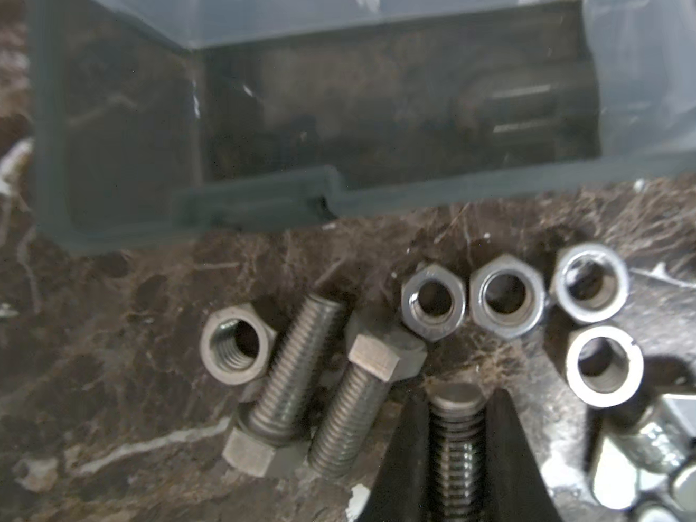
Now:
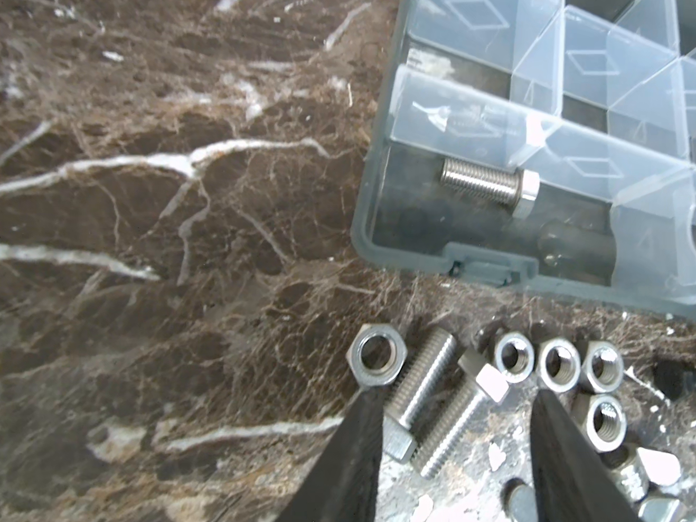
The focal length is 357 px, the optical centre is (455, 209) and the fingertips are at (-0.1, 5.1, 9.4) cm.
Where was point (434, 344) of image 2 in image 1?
[303, 318]
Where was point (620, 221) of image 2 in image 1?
[597, 24]
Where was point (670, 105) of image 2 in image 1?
out of view
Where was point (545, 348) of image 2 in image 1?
[479, 278]
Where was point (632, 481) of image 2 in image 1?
[661, 443]
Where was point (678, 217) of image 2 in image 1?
out of view
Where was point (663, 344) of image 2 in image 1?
out of view
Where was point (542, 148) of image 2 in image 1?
out of view
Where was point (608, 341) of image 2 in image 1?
[604, 238]
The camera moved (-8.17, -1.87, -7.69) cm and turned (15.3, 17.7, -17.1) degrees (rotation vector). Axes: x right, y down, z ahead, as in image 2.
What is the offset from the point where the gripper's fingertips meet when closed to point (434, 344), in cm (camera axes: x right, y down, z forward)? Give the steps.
Match in image 1: (303, 318)
Lens distortion: small
Corrected for the turn = (303, 318) rotated by (-15.3, -17.7, 17.1) degrees = (58, 385)
Parallax in x = 58 − 434 = -376 px
Pixels from centre = 58 − 455 = -397 px
Depth = (focal length × move right − pixels from centre × move ahead) ÷ parallax = (357 × (-8.17) − (-397) × (-7.69)) ÷ (-376) = (-2916.69 − 3052.93) ÷ (-376) = -5969.62 ÷ (-376) = 15.9 cm
Right of the camera ≈ -0.9 cm
Down from the camera ≈ 5.6 cm
Offset = (right, down, depth) − fingertips = (-0.9, 5.6, 15.9) − (-0.1, 5.1, 9.4) = (-0.8, 0.5, 6.5) cm
Would the fingertips close on that exact spot? no
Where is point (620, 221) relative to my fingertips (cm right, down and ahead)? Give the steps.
Match in image 1: (597, 24)
Lens distortion: small
Corrected for the turn = (597, 24) rotated by (-15.3, -17.7, 17.1) degrees = (502, 167)
Parallax in x = 502 − 620 = -118 px
Pixels from centre = 502 − 455 = 47 px
Depth = (focal length × move right − pixels from centre × move ahead) ÷ parallax = (357 × (-8.17) − 47 × (-7.69)) ÷ (-118) = (-2916.69 − (-361.43)) ÷ (-118) = -2555.26 ÷ (-118) = 21.7 cm
Right of the camera = (x − centre x) × depth ÷ focal length = (620 − 455) × 21.7 ÷ 357 = 10.0 cm
Down from the camera = (y − centre y) × depth ÷ focal length = (221 − 209) × 21.7 ÷ 357 = 0.7 cm
Offset = (right, down, depth) − fingertips = (10.0, 0.7, 21.7) − (-0.1, 5.1, 9.4) = (10.1, -4.4, 12.3) cm
Would the fingertips close on that exact spot? no
